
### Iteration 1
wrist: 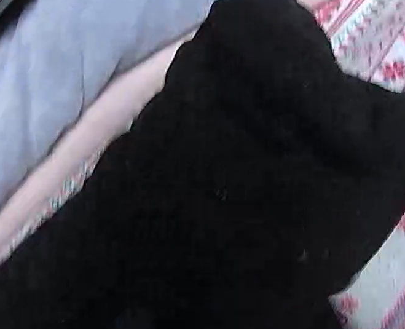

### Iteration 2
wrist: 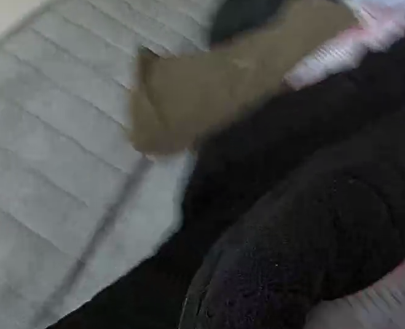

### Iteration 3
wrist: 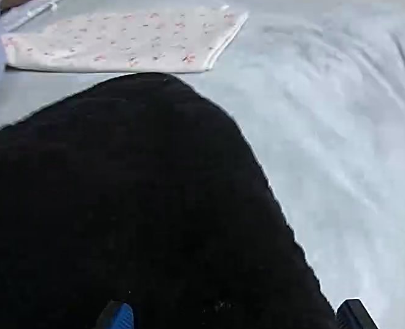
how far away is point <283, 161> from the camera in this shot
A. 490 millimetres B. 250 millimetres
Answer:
B
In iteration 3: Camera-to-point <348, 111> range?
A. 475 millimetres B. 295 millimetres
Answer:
B
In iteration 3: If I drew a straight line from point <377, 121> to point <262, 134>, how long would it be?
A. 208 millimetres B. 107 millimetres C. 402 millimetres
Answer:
B
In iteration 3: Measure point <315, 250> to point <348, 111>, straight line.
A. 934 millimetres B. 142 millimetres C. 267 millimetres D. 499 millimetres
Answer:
B
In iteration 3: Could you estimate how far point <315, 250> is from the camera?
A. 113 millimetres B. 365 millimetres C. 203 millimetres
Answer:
C
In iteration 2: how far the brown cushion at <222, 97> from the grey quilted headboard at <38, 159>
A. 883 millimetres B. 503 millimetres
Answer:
B
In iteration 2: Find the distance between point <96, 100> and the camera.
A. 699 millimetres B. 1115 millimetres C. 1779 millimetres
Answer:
B
